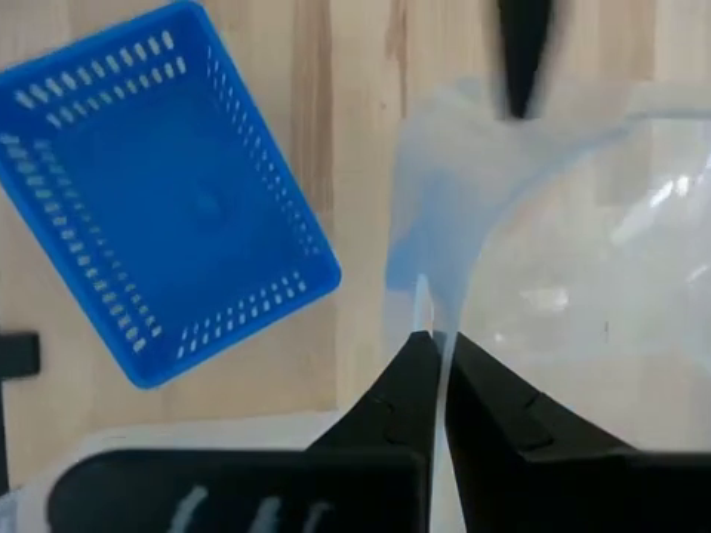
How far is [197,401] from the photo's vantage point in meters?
0.300

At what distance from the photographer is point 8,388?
28.0 centimetres

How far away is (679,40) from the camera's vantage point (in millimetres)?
347

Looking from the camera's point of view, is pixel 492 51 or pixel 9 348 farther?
pixel 492 51

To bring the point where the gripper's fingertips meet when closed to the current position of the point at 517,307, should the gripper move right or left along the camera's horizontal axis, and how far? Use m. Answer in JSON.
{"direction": "right", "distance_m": 0.098}

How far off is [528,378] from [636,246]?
0.430ft

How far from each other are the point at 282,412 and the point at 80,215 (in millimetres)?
163

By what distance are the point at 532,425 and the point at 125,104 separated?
28.5cm

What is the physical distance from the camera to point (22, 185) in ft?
0.744

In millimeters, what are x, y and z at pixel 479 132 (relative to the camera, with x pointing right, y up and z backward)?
(85, 91, -322)

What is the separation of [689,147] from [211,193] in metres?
0.353

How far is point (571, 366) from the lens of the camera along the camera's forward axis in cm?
34.8

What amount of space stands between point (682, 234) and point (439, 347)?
1.173 ft

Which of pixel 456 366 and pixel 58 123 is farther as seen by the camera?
pixel 58 123

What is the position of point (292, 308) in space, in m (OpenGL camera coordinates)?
(-0.032, -0.022, -0.254)

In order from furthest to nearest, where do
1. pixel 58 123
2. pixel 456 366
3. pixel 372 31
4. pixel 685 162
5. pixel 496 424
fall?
pixel 685 162
pixel 372 31
pixel 58 123
pixel 456 366
pixel 496 424

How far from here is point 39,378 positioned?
0.926 feet

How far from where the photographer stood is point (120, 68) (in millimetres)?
249

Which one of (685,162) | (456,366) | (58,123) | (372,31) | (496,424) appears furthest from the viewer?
(685,162)

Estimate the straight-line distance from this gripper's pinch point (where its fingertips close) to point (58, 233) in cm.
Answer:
20.3

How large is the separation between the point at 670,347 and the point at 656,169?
14.1cm

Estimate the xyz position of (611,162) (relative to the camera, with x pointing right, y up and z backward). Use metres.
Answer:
(0.189, 0.077, -0.342)

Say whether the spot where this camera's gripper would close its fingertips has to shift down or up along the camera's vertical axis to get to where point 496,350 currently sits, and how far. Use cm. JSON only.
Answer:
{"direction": "down", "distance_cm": 4.1}

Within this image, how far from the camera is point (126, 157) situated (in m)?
0.281

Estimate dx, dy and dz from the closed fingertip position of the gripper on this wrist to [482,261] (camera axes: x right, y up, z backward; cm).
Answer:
(7.0, 2.3, -22.0)

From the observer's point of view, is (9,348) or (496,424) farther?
(9,348)

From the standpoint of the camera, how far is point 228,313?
287 millimetres
